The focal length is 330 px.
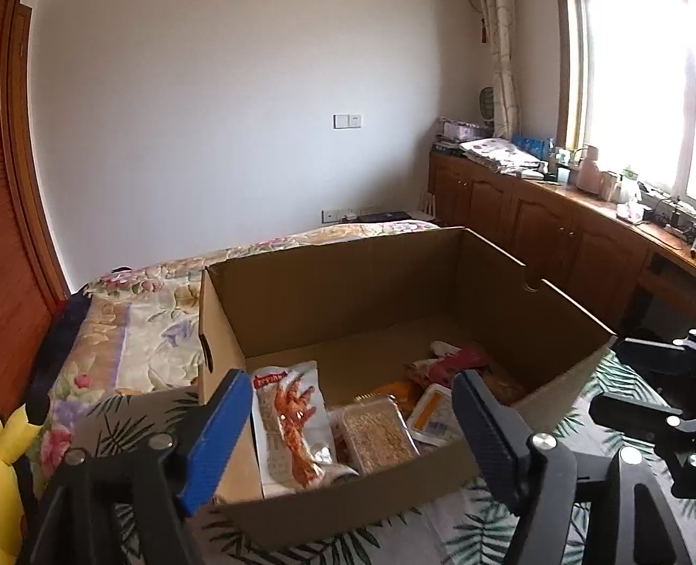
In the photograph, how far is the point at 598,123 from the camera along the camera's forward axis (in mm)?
1281

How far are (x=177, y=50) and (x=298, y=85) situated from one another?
73.8 cm

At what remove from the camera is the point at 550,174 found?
1413mm

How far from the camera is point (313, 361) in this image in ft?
1.12

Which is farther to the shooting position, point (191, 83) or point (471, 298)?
point (191, 83)

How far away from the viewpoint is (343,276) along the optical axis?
0.36m

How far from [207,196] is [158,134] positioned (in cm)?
48.2

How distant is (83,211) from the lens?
1462 mm

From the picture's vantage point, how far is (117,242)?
1.64 m

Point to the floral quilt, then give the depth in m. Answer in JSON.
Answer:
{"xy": [152, 318], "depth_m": 0.823}

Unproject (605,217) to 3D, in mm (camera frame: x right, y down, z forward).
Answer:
(1016, -263, 990)

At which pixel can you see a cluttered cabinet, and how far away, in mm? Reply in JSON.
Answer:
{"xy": [560, 231], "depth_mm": 1240}

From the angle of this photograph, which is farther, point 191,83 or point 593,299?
point 191,83

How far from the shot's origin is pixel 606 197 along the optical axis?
1.19 metres

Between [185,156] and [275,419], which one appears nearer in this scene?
[275,419]

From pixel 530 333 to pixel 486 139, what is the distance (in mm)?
1769

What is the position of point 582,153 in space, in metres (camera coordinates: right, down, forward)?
(1.204, -0.672, 1.285)

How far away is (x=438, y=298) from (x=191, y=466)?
0.39m

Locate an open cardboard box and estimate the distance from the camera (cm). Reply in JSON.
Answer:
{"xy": [334, 280], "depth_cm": 35.6}

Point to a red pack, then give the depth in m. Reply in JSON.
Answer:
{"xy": [457, 360], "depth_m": 0.319}

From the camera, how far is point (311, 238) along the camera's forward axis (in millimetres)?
1246
